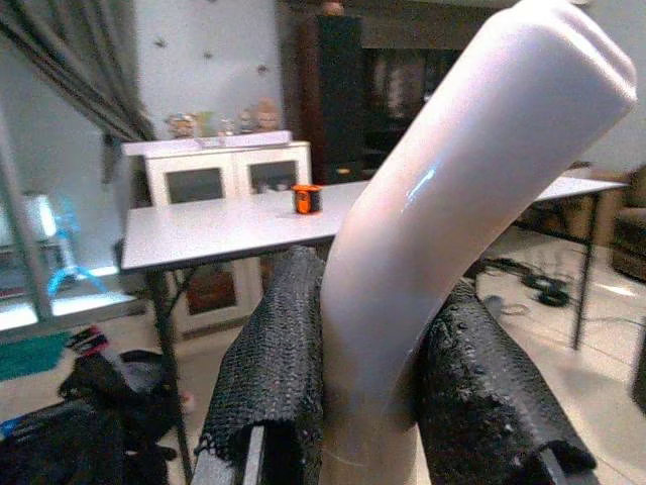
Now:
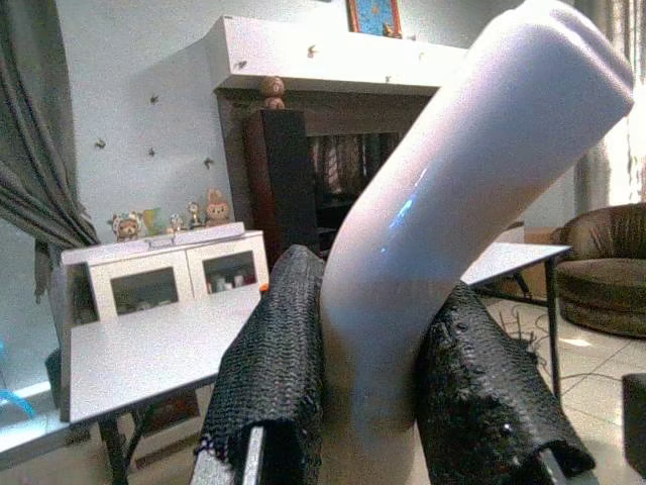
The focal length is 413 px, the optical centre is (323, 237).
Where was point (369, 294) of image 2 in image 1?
moved
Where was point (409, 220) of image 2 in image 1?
moved
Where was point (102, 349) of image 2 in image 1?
[152, 227]
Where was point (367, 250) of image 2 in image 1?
moved
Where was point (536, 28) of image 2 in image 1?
on the gripper
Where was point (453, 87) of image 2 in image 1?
on the gripper
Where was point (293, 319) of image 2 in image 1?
on the gripper
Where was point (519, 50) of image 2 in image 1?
on the gripper
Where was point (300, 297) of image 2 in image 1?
on the gripper
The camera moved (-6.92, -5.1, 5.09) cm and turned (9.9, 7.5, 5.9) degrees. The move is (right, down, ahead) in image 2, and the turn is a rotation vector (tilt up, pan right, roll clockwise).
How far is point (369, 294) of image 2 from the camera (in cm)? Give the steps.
In image 1: it moved, so can't triangulate
Depth ≈ 6.6 cm
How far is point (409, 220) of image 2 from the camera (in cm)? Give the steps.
In image 1: it moved, so can't triangulate
Depth ≈ 6.3 cm
